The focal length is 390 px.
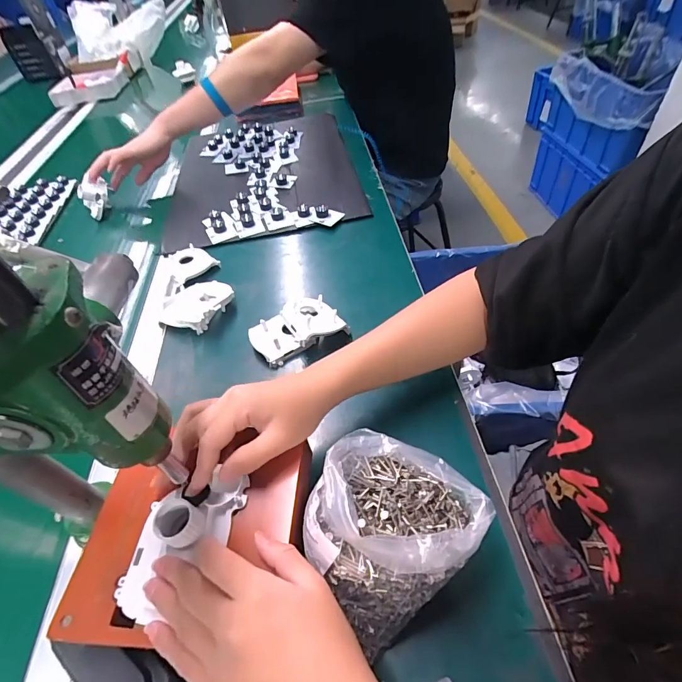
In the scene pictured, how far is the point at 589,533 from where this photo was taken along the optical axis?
0.835 ft

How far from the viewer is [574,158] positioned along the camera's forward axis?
1.485 metres

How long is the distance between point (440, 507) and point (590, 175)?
5.251 feet

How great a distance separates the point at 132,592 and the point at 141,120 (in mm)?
1661

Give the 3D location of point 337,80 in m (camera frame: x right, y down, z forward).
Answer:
(-0.008, -0.634, 0.953)

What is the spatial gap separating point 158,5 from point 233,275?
122.6 cm

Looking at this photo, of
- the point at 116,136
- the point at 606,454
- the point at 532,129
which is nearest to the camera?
the point at 606,454

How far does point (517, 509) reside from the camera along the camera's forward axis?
1.141 ft

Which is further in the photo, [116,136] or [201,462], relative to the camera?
[116,136]

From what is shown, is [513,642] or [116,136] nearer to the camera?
[513,642]

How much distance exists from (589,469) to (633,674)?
0.096 meters

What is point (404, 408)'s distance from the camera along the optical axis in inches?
16.22

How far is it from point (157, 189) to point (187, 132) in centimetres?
12.9

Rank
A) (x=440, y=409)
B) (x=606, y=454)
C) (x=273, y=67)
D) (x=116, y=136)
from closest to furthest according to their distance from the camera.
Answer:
(x=606, y=454), (x=440, y=409), (x=273, y=67), (x=116, y=136)

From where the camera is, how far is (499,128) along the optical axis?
2095 mm

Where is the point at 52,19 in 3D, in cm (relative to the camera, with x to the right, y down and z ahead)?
(-93.9, -104.8, 127.3)

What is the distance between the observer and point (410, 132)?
118.7 centimetres

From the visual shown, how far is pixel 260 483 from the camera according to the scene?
0.303 meters

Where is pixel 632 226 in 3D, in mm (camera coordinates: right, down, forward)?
(178, -70, 239)

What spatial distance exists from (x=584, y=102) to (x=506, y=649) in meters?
1.594

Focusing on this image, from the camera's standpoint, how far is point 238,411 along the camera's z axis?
0.936 feet

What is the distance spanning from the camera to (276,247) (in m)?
0.619
